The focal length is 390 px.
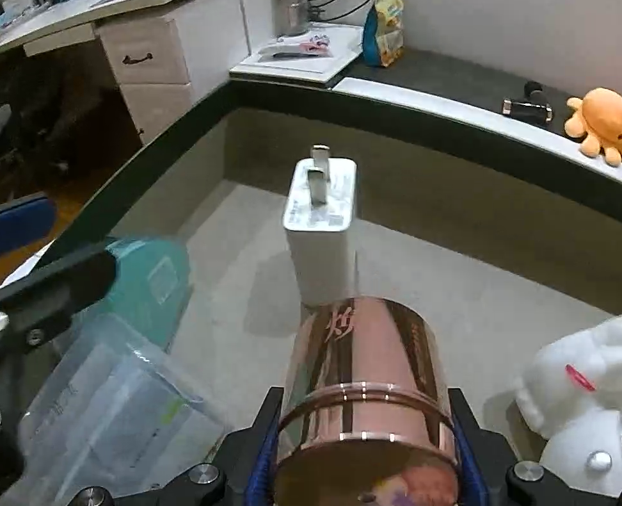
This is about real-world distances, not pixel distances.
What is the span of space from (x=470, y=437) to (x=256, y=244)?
13.6 cm

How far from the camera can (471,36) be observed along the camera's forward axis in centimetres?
92.1

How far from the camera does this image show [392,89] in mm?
857

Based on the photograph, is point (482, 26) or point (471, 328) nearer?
point (471, 328)

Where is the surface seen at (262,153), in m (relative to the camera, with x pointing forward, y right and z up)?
(0.212, -0.028, 0.055)

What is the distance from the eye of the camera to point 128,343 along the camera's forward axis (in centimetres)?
10.6

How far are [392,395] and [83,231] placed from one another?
0.462ft

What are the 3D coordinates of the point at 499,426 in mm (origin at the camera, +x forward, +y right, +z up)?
(123, 69, -63)

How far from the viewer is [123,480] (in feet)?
0.30

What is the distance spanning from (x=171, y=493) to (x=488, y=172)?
0.16 meters

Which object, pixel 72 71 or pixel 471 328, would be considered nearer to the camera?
pixel 471 328

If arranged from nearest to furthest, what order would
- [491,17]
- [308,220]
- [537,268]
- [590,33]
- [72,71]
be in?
[308,220] < [537,268] < [590,33] < [491,17] < [72,71]

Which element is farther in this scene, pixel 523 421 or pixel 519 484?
pixel 523 421

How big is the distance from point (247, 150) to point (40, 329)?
0.15 metres

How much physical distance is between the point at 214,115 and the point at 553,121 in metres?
0.84

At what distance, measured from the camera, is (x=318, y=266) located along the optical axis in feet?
0.47

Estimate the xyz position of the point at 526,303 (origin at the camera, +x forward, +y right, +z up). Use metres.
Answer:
(0.153, 0.094, -0.021)

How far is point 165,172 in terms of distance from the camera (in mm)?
182

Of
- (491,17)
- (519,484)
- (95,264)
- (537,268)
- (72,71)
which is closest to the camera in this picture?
(519,484)

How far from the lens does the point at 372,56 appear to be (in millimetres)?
941

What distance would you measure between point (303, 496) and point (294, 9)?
1.21 meters

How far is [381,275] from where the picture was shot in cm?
17.0

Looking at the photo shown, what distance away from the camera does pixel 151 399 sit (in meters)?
0.10
